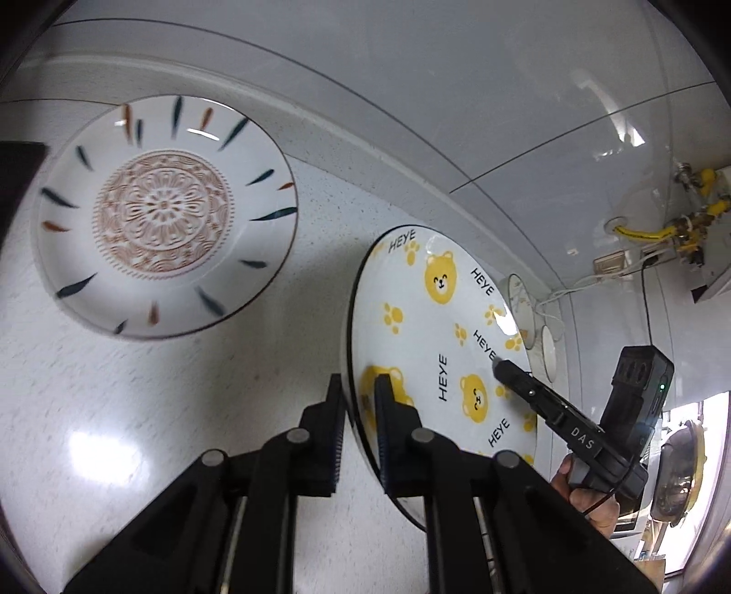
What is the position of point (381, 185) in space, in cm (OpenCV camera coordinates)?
(2.0, -12.8, 27.5)

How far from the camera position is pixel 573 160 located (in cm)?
19.7

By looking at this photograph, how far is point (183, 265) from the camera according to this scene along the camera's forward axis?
162mm

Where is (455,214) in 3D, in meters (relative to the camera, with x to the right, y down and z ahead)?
(0.114, -0.114, 0.316)

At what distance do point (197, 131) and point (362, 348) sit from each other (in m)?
0.214

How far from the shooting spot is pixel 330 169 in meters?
0.253

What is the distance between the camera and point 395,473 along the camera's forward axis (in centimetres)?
7.2

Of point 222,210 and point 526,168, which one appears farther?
point 526,168

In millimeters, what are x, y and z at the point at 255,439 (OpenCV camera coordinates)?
(-75, 92, 171)

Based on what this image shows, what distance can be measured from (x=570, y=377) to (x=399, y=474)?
0.793 m

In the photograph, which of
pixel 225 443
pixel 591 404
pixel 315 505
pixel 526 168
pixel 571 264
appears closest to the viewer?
pixel 225 443

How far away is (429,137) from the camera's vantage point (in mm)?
209

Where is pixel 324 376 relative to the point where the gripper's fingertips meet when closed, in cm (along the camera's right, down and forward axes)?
(-3.0, 2.1, 8.9)

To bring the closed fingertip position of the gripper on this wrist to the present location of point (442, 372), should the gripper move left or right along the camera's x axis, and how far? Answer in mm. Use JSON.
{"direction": "right", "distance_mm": 61}

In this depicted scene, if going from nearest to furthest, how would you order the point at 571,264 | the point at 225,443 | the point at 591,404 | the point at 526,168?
the point at 225,443
the point at 526,168
the point at 571,264
the point at 591,404

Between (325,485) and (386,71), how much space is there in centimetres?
23.4

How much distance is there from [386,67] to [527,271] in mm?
446

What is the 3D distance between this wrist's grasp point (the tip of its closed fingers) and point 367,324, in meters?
0.041

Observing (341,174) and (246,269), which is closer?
(246,269)

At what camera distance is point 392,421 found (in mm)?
93

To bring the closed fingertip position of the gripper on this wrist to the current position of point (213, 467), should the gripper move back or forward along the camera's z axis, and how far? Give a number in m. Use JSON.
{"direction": "back", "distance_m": 0.068}

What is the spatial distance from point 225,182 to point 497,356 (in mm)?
290

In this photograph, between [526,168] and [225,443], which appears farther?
[526,168]

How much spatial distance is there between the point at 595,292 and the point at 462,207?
599 mm

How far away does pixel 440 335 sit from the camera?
8.36 inches

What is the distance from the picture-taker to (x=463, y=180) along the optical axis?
0.856 ft

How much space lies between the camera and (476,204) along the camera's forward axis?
11.71 inches
